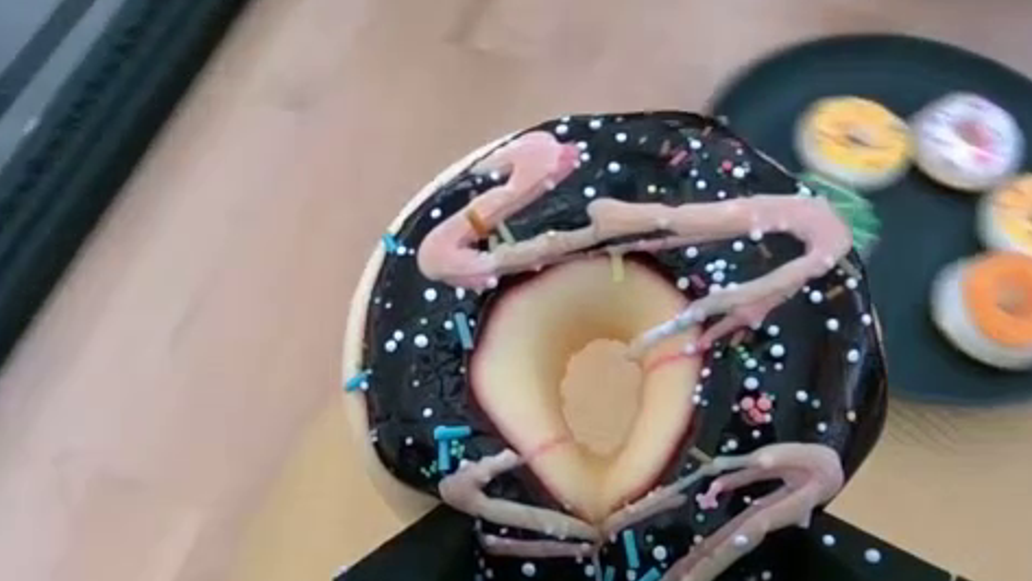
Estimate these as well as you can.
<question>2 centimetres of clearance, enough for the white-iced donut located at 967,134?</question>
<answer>no</answer>
